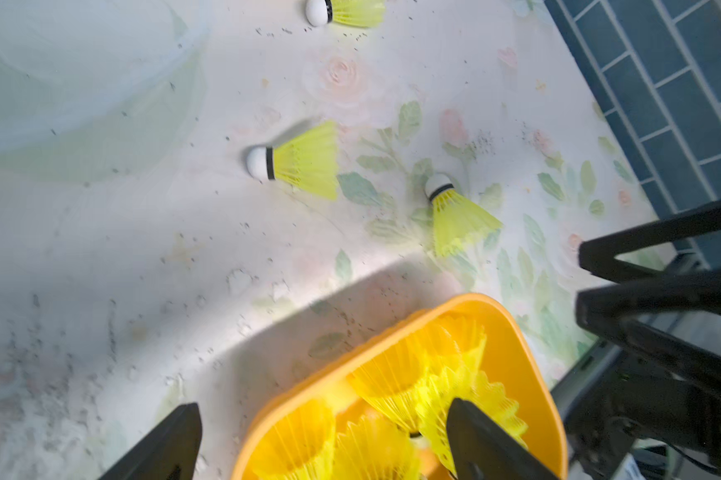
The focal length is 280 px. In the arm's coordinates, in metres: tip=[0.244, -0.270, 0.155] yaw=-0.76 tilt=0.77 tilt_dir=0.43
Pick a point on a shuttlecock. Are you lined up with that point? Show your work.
Shuttlecock: at (303, 163)
Where the gripper would land if lowered vertically: (264, 355)
Gap right in the image ~ 0.021 m
Gap up in the image ~ 0.149 m
Image right, in the arm's axes = (cos(yaw), sin(yaw)) = (cos(-0.76), sin(-0.76)) = (0.725, -0.689)
Image up, in the arm's axes = (-sin(yaw), cos(yaw)) = (0.689, 0.725)
Move = gap right * image right + gap up * image up = 0.021 * (0.725, -0.689) + 0.149 * (0.689, 0.725) = (0.118, 0.094) m
Target = tip + move = (0.244, -0.270) + (0.118, 0.094) = (0.362, -0.176) m
Distance to move = sqrt(0.118**2 + 0.094**2) = 0.151 m
Lined up (within 0.02 m)? 0.151 >= 0.02, so no
